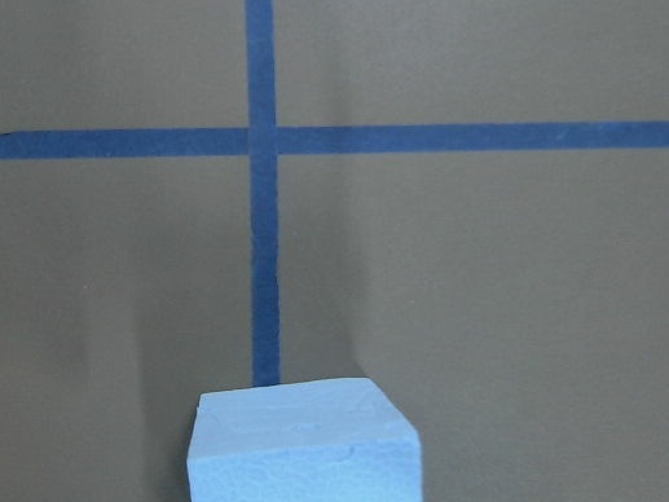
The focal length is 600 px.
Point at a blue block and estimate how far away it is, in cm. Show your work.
Position in the image: (329, 441)
Edges: (192, 441), (418, 441)
Size in pixels = 418 - 192 = 226 px
Actual size ≈ 6.0 cm
Distance from the camera = focal length * actual size / size in pixels = 600 * 6.0 / 226 = 15.9 cm
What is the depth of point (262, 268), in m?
0.21
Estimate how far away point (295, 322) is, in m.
0.21
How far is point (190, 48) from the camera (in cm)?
21.5
